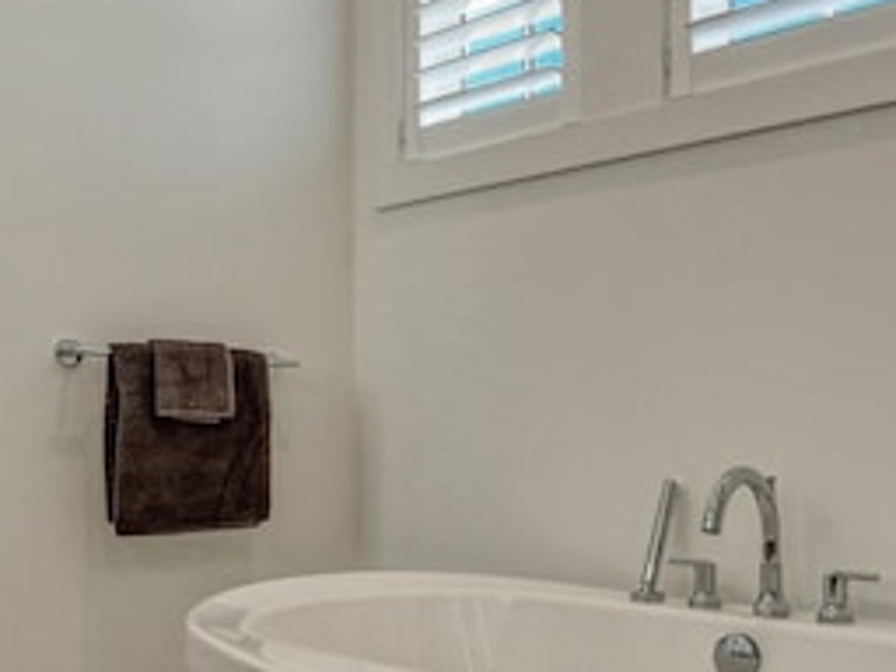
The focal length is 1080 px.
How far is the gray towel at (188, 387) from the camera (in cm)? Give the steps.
Edge pixels: (152, 382), (235, 382)
Actual size ≈ 17.4 cm
Size in pixels = 235 − 152 = 83 px
Distance = focal length × actual size / size in pixels = 1080 × 17.4 / 83 = 226.4 cm
